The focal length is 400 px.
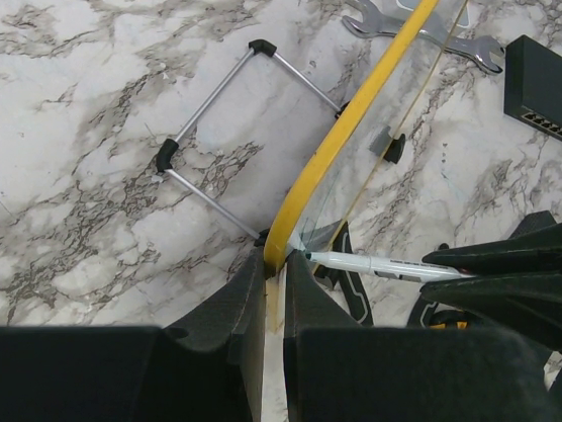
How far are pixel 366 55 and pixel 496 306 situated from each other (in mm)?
295

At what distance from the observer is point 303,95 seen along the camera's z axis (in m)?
0.362

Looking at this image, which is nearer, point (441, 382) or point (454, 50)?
point (441, 382)

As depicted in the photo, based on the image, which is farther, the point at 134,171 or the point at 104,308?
the point at 134,171

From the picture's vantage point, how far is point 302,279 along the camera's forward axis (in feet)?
0.364

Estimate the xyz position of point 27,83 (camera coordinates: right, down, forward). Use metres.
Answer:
(-0.178, -0.090, 0.283)

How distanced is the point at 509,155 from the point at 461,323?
0.219 m

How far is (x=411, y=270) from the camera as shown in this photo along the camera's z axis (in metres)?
0.190

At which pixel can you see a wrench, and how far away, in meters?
(461, 46), 0.449 meters

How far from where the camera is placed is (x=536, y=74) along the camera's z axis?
458 mm

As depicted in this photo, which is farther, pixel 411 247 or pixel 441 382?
pixel 411 247

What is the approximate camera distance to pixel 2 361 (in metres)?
0.033

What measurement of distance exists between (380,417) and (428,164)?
0.404 metres

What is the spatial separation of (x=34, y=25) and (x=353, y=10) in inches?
11.30

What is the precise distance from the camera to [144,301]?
0.927 ft

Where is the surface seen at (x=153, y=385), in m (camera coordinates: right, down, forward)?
(-0.012, 0.016, 0.037)

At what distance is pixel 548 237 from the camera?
6.88 inches

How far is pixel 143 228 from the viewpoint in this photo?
29.2cm

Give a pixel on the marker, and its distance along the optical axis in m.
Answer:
(394, 265), 0.190 m
